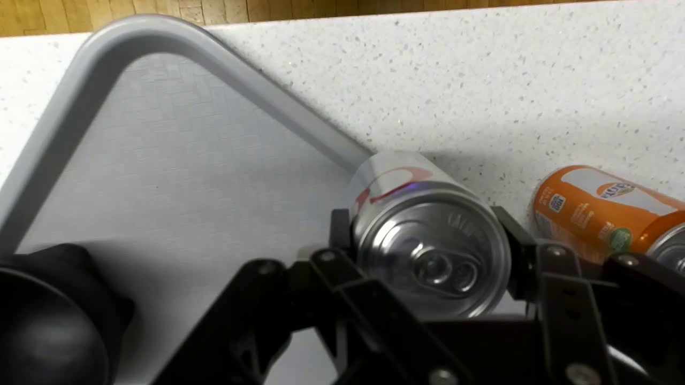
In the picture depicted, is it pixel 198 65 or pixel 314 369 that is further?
pixel 314 369

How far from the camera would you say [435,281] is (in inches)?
5.55

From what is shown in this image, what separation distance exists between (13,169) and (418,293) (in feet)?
0.86

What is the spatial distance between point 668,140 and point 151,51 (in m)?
0.35

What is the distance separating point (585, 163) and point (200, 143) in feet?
0.88

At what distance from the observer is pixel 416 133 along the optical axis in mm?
267

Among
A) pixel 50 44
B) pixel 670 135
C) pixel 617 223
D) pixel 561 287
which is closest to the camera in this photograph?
pixel 561 287

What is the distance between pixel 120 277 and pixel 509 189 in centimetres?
28.9

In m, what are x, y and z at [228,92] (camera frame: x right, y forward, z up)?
(-0.076, 0.251, 0.062)

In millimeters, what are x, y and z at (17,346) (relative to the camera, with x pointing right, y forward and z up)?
(-229, 273, -111)

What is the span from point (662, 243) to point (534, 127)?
0.11m

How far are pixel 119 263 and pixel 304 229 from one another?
0.14 metres

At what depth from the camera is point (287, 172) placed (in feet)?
0.88

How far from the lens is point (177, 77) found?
24.8 cm

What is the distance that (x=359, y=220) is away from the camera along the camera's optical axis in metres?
0.15

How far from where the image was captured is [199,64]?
0.803 feet

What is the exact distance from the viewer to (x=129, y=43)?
0.23 meters

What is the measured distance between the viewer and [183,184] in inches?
10.52

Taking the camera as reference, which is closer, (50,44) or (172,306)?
(50,44)

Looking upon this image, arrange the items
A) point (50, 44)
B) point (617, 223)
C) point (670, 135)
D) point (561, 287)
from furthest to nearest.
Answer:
point (670, 135)
point (50, 44)
point (617, 223)
point (561, 287)

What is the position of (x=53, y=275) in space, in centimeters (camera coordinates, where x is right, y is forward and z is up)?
(-16.6, 22.2, -5.0)

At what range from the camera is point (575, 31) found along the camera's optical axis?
0.829ft

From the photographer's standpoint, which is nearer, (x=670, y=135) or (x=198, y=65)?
(x=198, y=65)
